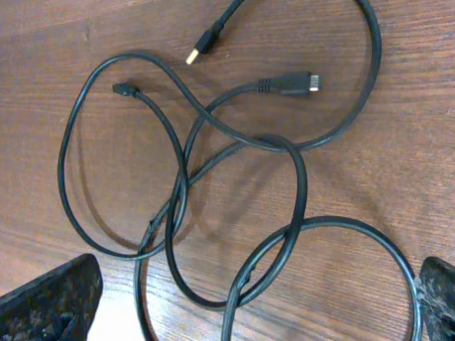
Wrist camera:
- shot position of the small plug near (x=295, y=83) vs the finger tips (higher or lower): higher
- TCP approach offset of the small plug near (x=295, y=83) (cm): 14.3
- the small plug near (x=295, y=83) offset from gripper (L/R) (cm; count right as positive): 2.3
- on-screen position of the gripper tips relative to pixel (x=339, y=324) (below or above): above
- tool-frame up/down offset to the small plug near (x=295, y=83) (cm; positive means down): -2.9
